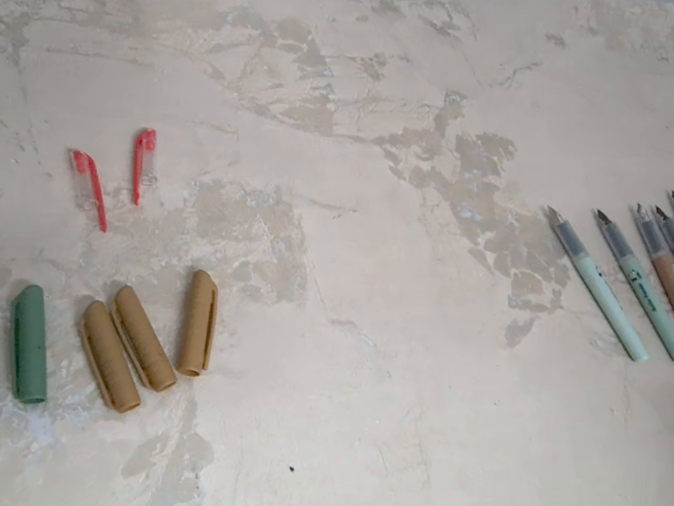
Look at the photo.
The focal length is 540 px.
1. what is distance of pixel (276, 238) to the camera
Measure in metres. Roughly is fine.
I'd estimate 0.35 m.
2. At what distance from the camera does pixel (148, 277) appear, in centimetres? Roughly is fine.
Around 30 cm.
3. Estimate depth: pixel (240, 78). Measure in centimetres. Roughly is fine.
Looks like 40 cm.
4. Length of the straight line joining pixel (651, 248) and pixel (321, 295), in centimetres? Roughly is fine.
I'd say 30 cm.
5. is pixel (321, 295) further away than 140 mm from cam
yes
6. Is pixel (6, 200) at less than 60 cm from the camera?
yes
